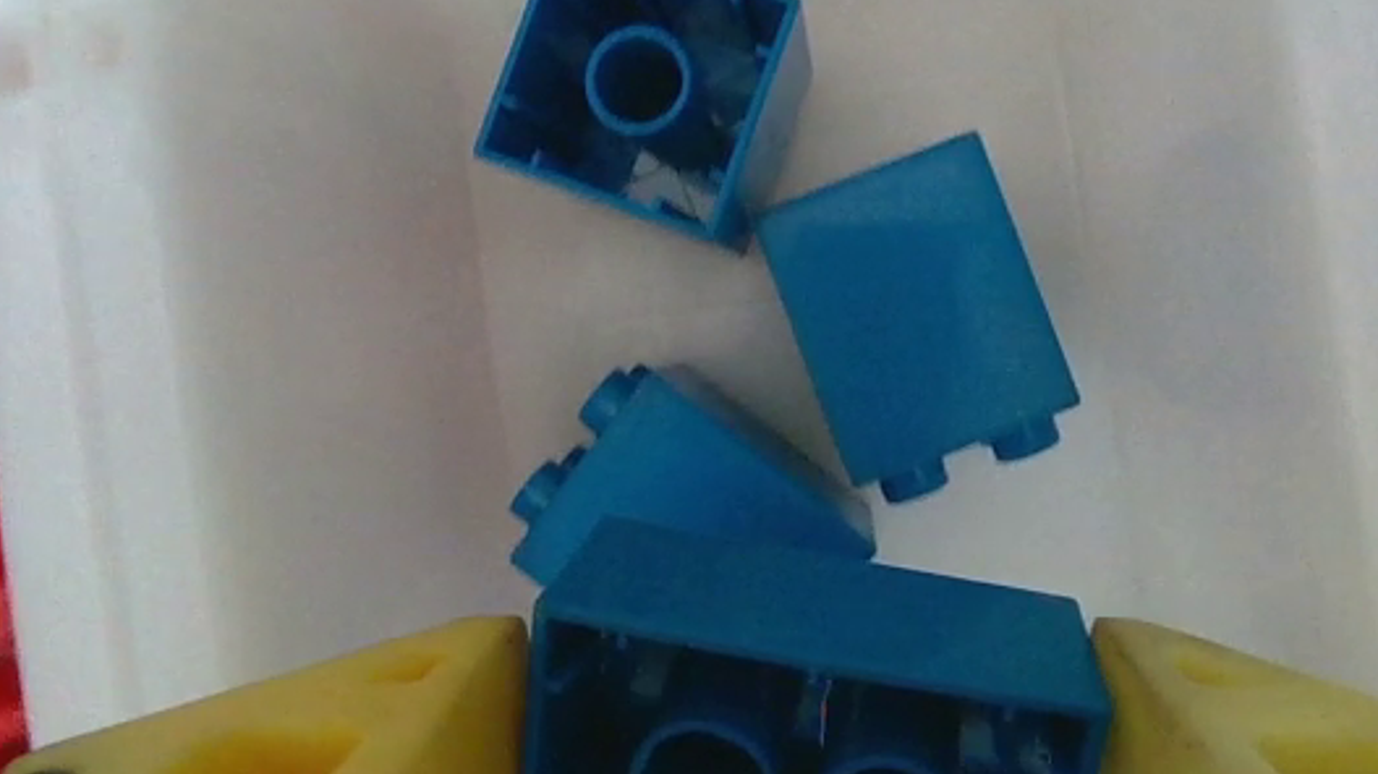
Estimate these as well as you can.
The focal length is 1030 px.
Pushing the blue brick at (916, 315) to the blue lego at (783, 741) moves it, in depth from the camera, closer
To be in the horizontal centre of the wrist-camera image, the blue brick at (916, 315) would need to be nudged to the left.
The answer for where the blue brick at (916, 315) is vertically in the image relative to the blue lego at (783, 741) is up.
